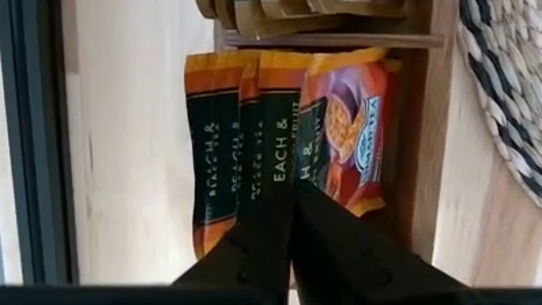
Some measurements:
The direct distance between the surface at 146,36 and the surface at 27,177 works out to 9.0 cm.
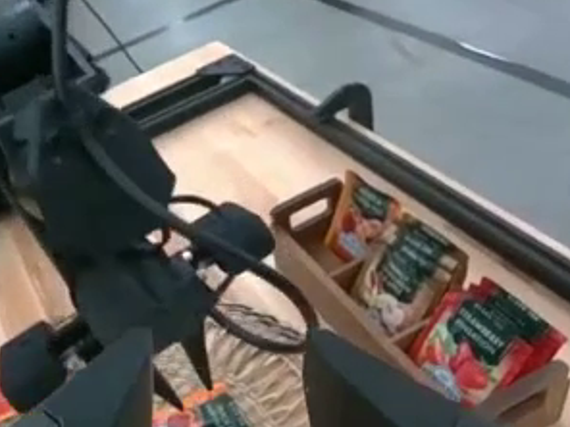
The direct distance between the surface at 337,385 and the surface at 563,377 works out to 36.0 cm.
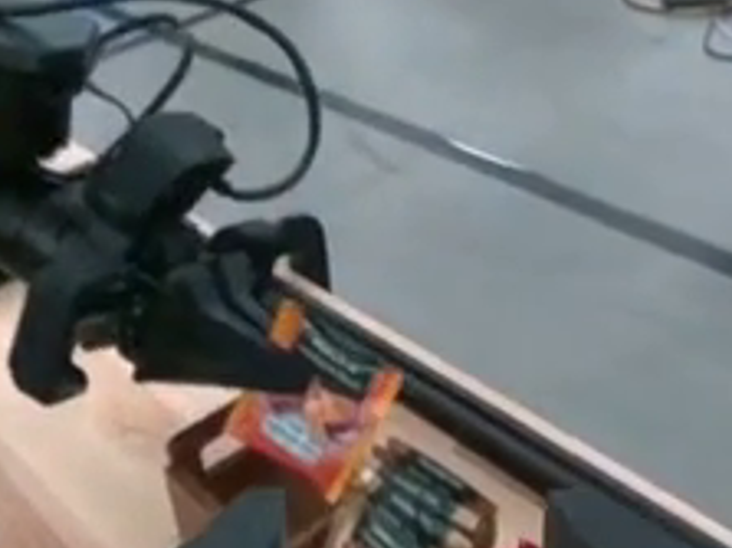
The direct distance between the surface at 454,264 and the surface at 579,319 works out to 31.8 cm.
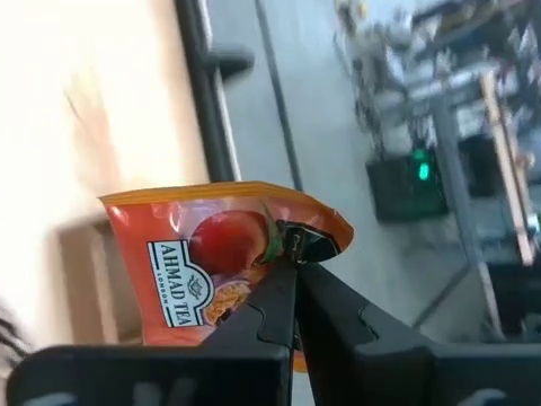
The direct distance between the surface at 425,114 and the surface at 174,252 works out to 296.7 cm.
